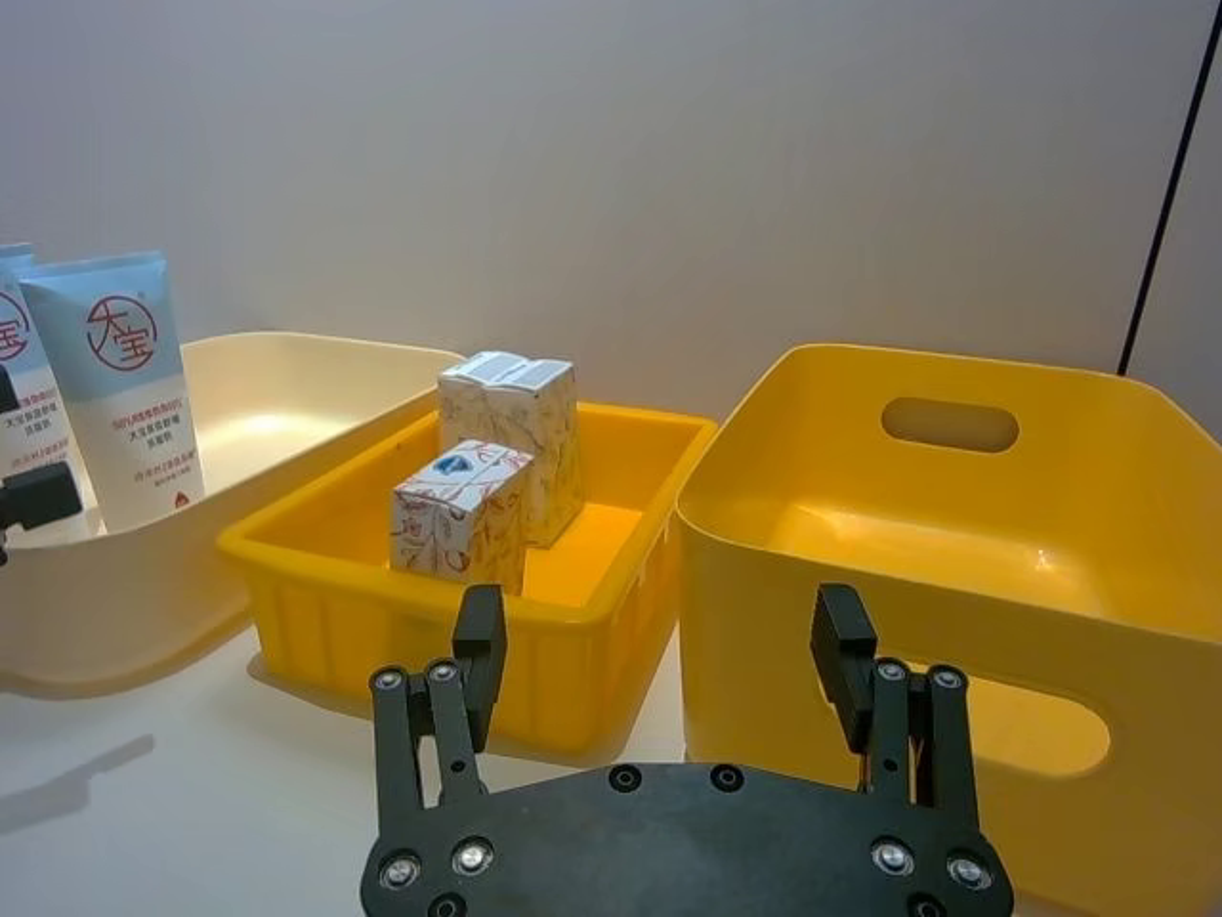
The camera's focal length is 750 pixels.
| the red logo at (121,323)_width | 33 mm |
